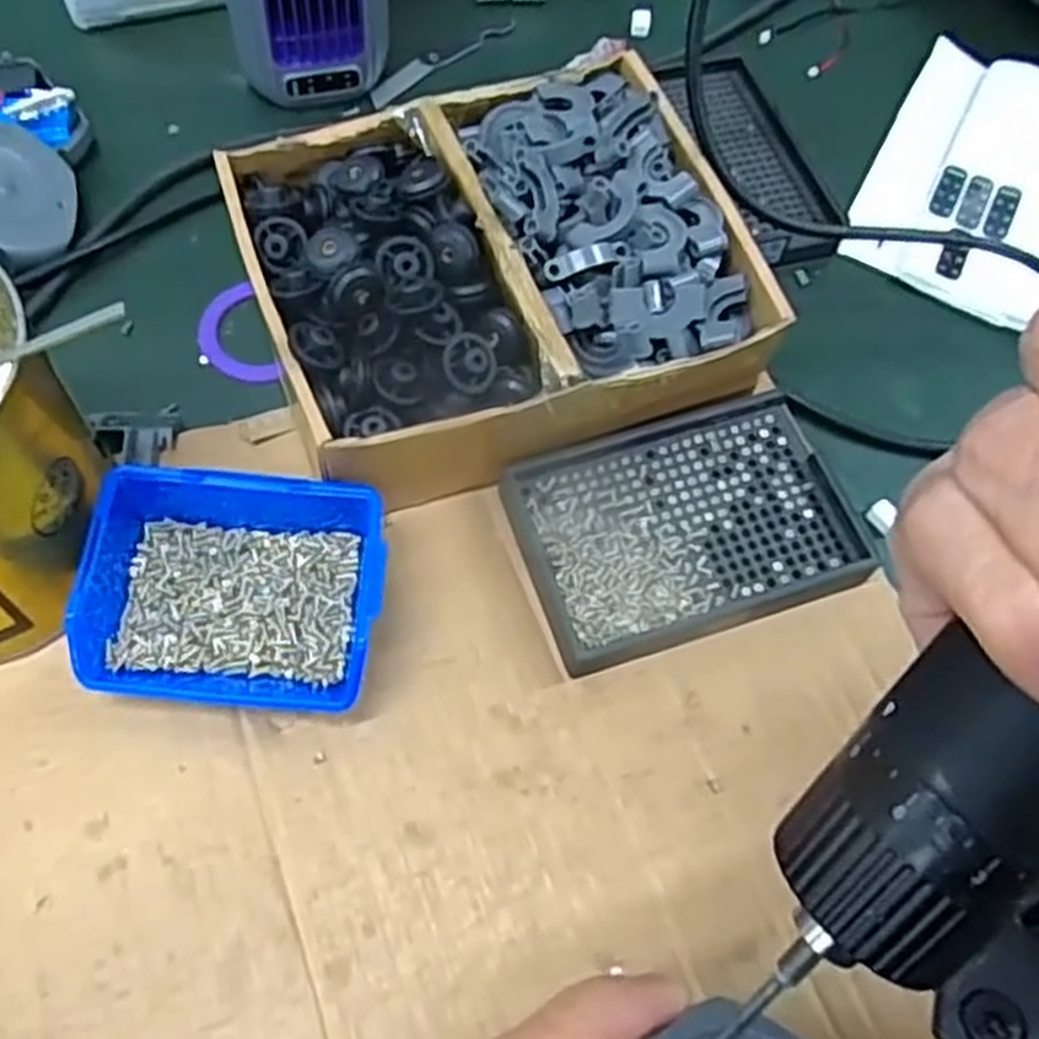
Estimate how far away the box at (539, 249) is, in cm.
43.2
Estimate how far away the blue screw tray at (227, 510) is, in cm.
37.4
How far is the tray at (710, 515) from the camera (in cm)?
41.3
